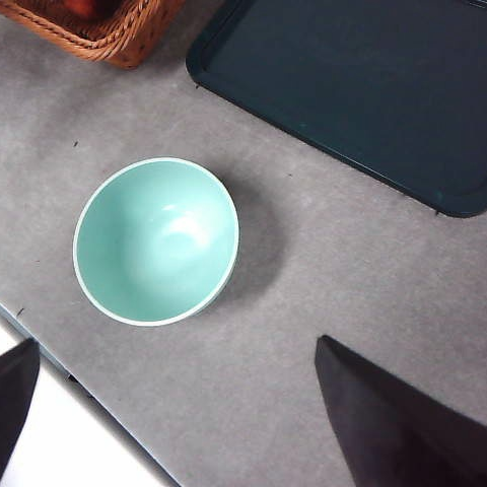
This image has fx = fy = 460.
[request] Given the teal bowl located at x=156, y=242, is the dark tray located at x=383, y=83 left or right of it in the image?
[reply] right
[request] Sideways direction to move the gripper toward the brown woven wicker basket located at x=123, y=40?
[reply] left
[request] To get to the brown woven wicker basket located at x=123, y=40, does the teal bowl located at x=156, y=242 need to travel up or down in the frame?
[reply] up
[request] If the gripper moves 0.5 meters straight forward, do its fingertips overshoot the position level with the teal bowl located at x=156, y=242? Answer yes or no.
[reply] Yes.
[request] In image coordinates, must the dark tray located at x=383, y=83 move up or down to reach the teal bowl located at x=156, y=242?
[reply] down
